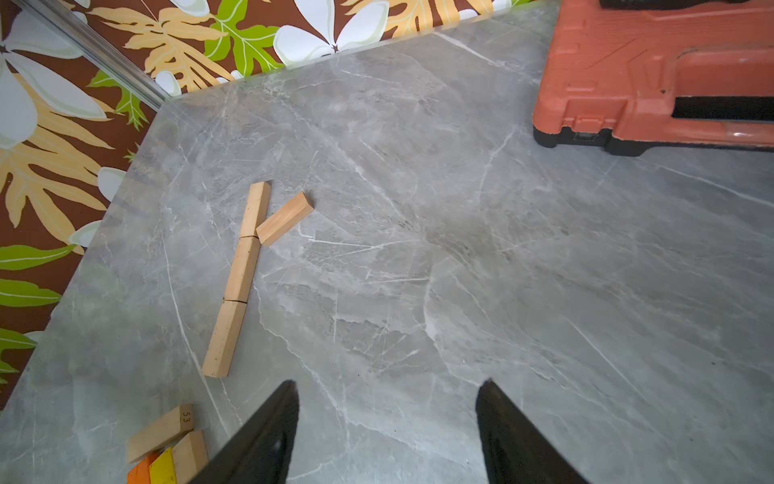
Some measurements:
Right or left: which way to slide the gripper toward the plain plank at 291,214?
It's left for the plain plank at 291,214.
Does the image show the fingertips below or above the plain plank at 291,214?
The fingertips appear below the plain plank at 291,214 in the image.
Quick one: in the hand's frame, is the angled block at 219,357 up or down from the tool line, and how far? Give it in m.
Shift 0.15 metres down.
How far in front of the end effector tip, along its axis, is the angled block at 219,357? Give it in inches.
That'd be 6 inches.
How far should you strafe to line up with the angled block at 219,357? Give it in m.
Should be 0.18 metres to the left.
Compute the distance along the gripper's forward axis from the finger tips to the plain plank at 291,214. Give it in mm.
250 millimetres or so.
